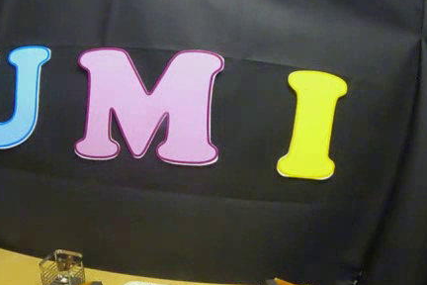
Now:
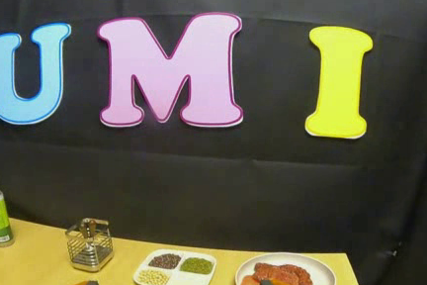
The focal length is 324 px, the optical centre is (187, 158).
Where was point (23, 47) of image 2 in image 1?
out of view
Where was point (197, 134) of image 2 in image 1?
[171, 170]
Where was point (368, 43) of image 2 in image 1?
[343, 88]
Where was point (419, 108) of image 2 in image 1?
[385, 149]
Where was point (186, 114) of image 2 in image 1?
[162, 151]
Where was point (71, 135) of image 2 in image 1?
[43, 163]
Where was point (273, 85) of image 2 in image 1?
[249, 126]
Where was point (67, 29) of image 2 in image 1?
[47, 53]
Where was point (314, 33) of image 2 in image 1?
[293, 76]
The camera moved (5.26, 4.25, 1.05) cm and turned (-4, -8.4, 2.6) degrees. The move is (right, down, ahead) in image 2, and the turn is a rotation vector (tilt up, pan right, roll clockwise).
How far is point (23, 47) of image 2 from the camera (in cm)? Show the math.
Same point in image 1: out of view, so can't triangulate
Depth ≈ 79.8 cm
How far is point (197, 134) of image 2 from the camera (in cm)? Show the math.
Same point in image 1: (171, 170)
Lens distortion: small
With the camera's turn undone = (171, 170) rotated by (4, 8.4, -2.6) degrees = (219, 147)
Parallax in x = 219 - 197 = 22 px
Pixels from centre = 219 - 187 = 32 px
Depth = (focal length * move right - pixels from centre * move ahead) / parallax = (324 * 5.26 - 32 * 1.05) / 22 = (1704.24 - 33.6) / 22 = 1670.64 / 22 = 75.9 cm
